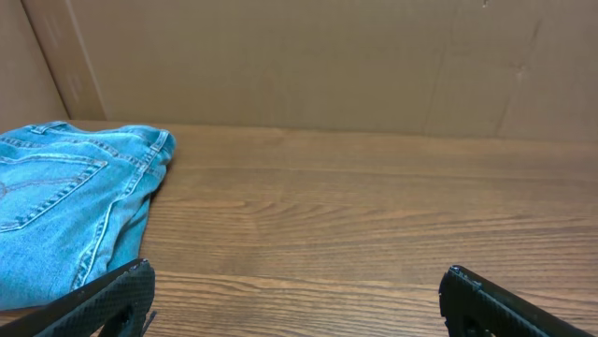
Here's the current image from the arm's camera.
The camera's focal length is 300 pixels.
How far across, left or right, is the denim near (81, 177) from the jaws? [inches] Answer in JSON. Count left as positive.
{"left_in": 9.7}
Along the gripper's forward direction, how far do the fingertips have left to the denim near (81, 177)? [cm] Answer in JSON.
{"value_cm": 22.8}
